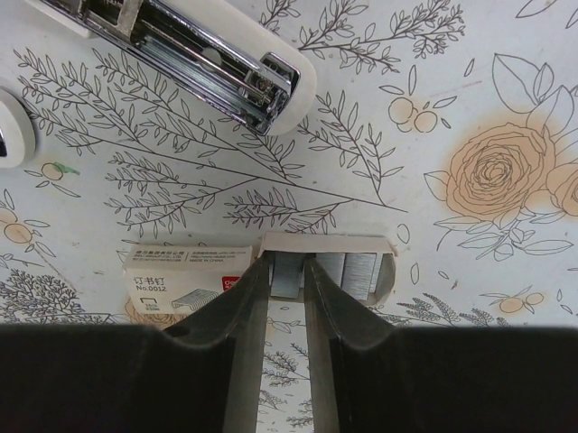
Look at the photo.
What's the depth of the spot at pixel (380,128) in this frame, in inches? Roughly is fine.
about 5 inches
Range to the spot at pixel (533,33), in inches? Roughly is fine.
about 4 inches
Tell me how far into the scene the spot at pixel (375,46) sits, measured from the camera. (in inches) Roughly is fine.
about 5 inches
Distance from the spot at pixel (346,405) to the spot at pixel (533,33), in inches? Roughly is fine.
about 5 inches
